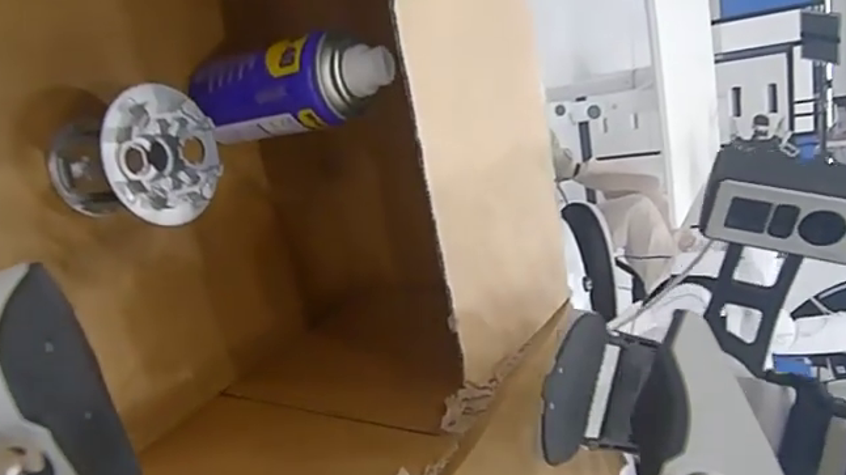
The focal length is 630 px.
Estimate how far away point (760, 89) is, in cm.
251.2
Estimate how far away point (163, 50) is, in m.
0.318
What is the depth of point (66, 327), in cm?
10.6
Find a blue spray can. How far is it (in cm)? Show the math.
Location: (321, 79)
Edges: (282, 40), (306, 130)
Apparent size = √((306 - 282)² + (130 - 40)²) = 93 px
Actual size ≈ 4.2 cm
Distance = focal length × actual size / apparent size = 630 × 4.2 / 93 = 28.5 cm
